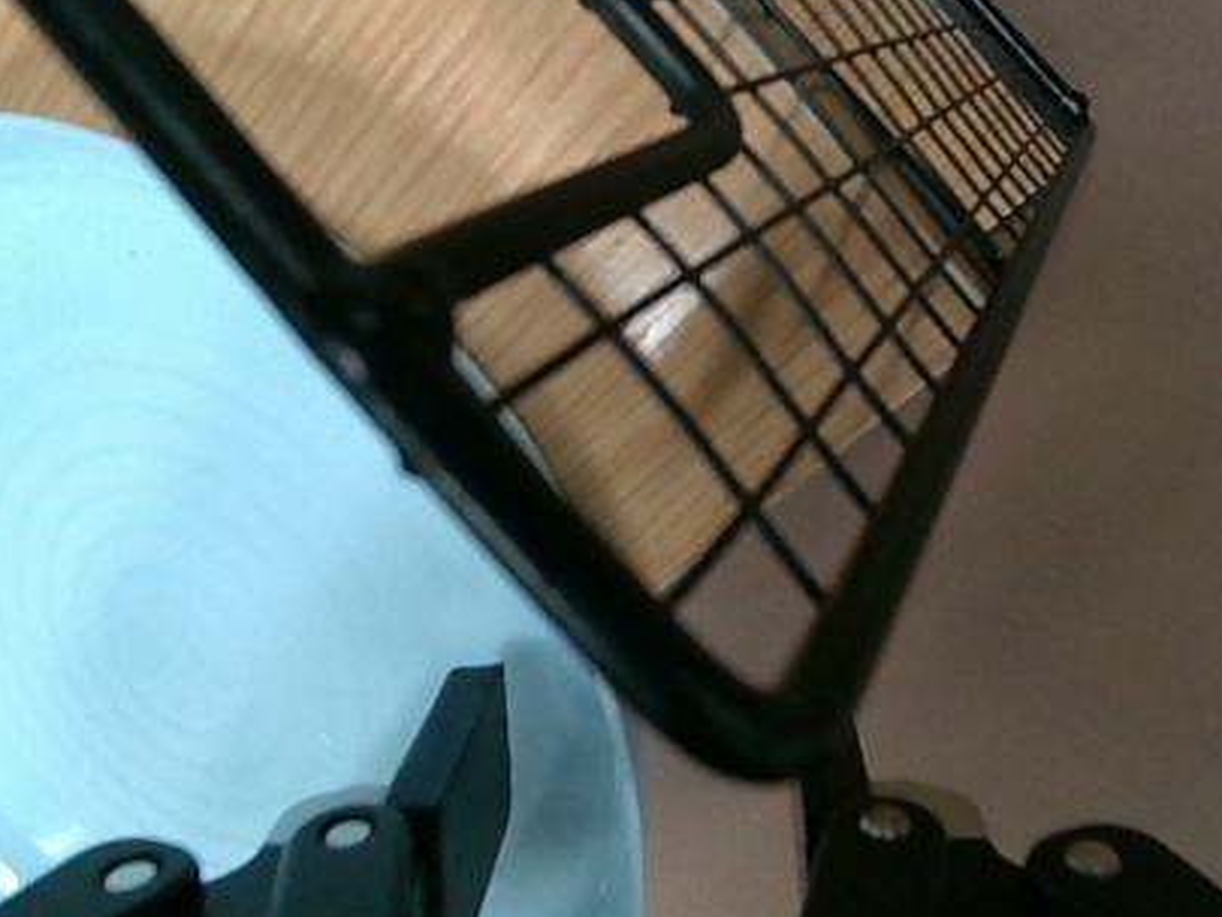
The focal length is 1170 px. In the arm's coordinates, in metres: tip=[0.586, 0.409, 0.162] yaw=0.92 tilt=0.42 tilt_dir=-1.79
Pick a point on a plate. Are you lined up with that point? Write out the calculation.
Plate: pixel (98, 571)
Spot straight below the gripper: (642, 728)
Error right in the picture ~ -0.094 m
Error up in the picture ~ 0.009 m
Picture right, in the arm's axes = (cos(yaw), sin(yaw)) = (cos(0.92), sin(0.92)) = (0.606, 0.796)
Picture up, in the arm's axes = (-sin(yaw), cos(yaw)) = (-0.796, 0.606)
Move = error right * picture right + error up * picture up = -0.094 * (0.606, 0.796) + 0.009 * (-0.796, 0.606) = (-0.064, -0.069) m
Goal = tip + move = (0.586, 0.409) + (-0.064, -0.069) = (0.522, 0.340) m
Length of the move = sqrt((-0.064)**2 + (-0.069)**2) = 0.094 m
Lined up (within 0.02 m)? 0.094 >= 0.02, so no
